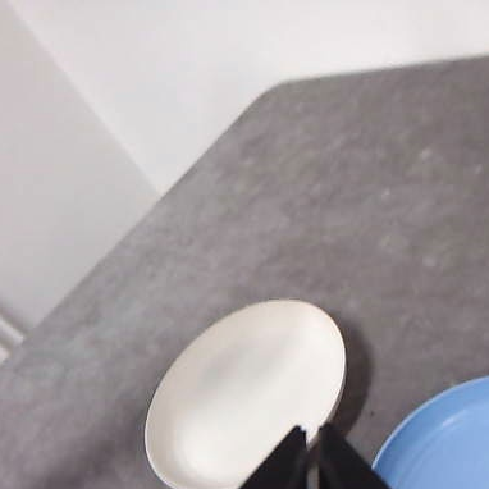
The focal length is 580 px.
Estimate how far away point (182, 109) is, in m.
1.242
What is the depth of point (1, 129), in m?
1.269
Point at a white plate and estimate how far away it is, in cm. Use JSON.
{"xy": [261, 374], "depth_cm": 53.2}
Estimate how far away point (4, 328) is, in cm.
137.3
